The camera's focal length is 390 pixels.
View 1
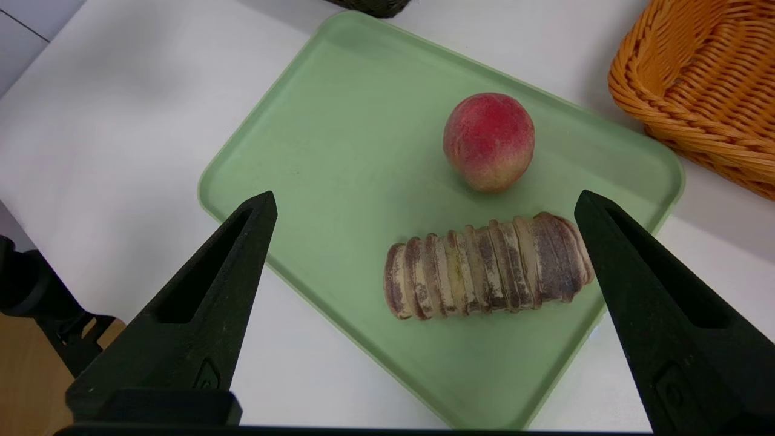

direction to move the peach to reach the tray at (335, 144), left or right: left
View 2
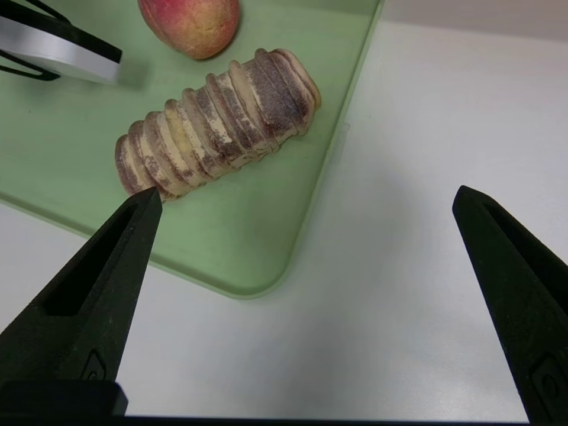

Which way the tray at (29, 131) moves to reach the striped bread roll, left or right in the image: right.
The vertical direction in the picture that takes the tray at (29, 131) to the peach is up.
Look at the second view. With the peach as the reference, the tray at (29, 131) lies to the left in the picture.
